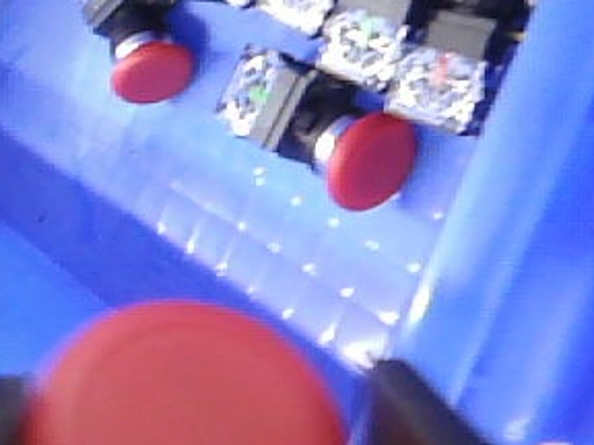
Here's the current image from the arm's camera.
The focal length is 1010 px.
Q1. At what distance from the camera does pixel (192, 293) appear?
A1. 43.0 centimetres

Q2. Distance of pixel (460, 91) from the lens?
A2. 31.9 centimetres

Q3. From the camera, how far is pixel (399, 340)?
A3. 18.9 centimetres

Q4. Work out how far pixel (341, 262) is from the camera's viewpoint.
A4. 38.3 centimetres

